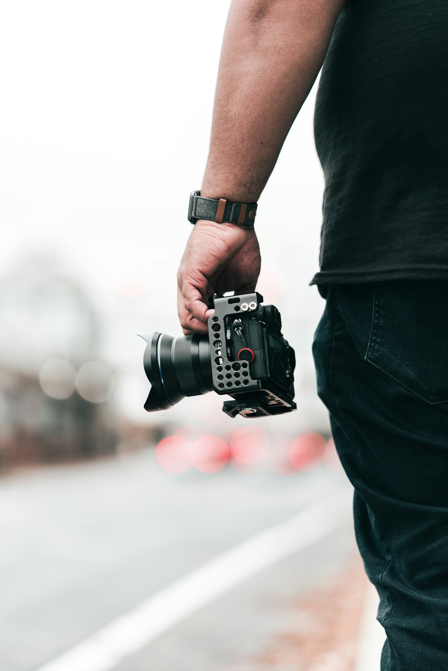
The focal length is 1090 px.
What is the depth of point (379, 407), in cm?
108.4
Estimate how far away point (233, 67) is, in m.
1.121
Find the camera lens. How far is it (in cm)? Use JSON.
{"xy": [176, 368], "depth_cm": 122.8}
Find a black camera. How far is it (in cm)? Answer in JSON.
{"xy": [226, 361], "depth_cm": 115.7}
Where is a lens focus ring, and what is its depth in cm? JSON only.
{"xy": [185, 366], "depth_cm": 122.1}
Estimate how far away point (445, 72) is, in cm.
105.3
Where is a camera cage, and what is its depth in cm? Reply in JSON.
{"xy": [240, 370], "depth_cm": 115.4}
